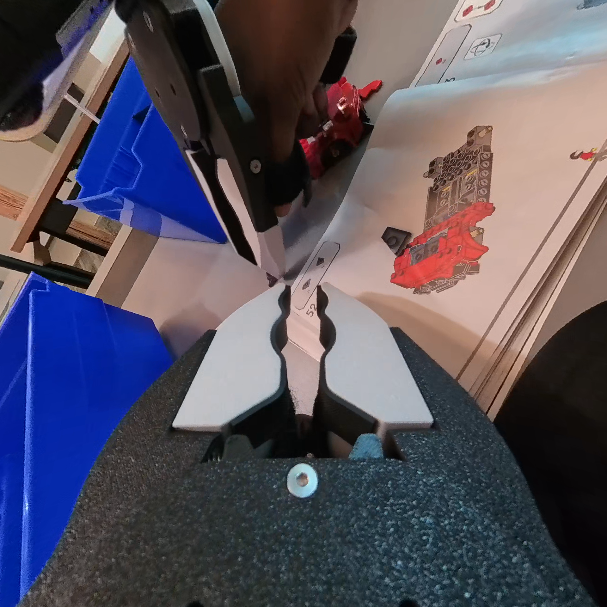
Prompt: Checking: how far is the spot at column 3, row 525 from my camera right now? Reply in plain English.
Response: Measured from the camera, the spot at column 3, row 525 is 8.6 in away.

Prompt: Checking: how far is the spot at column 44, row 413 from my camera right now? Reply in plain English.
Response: Measured from the camera, the spot at column 44, row 413 is 4.7 in away.

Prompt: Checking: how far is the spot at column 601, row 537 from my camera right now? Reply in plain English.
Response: Measured from the camera, the spot at column 601, row 537 is 2.9 in away.

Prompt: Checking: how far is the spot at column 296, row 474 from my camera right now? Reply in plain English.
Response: Measured from the camera, the spot at column 296, row 474 is 2.0 in away.

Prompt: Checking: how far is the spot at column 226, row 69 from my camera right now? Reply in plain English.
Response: Measured from the camera, the spot at column 226, row 69 is 4.1 in away.

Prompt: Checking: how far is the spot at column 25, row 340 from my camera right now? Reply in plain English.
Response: Measured from the camera, the spot at column 25, row 340 is 9.0 in away.

